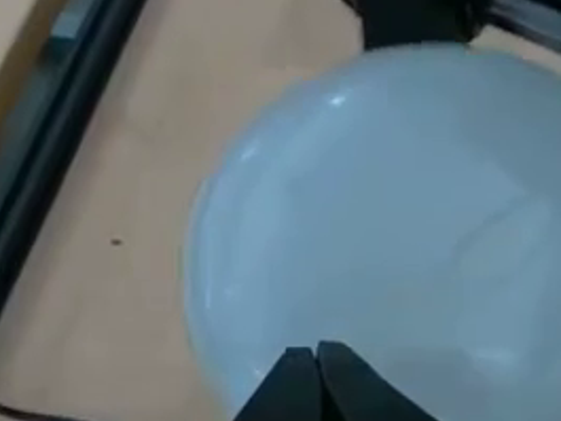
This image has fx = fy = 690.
Q: How far does the camera sit from the surface at <346, 28>? A rough figure will do. Tell me briefly.
A: Close to 394 millimeters.
Q: How far away from the viewer does the surface at <210, 22> sit? A rough figure will do. Tell me briefly.
A: 414 millimeters from the camera.
Q: From this vantage point, how far off is the surface at <17, 265>? A rough figure will do. Tell me briefly.
A: Around 359 millimeters.
Q: distance from the surface at <210, 22> to the surface at <17, 265>? A rough figure will do. Answer in a sentence.
A: It comes to 180 millimeters.
Q: Estimate the distance between the camera and the surface at <360, 72>. A rough figure will do. Tell me briefly.
A: Somewhere near 163 millimeters.
Q: Is the surface at <511, 100> in excess of 90 millimeters from the lens? (yes/no)
A: Yes.
Q: Could you work out the distance between the surface at <523, 307> and the surface at <147, 193>? A rough figure will do. Tell me briefly.
A: Estimated: 263 millimeters.
Q: Of the surface at <523, 307> and the surface at <147, 193>, which has the smaller depth? Answer in a sentence.
A: It's the surface at <523, 307>.
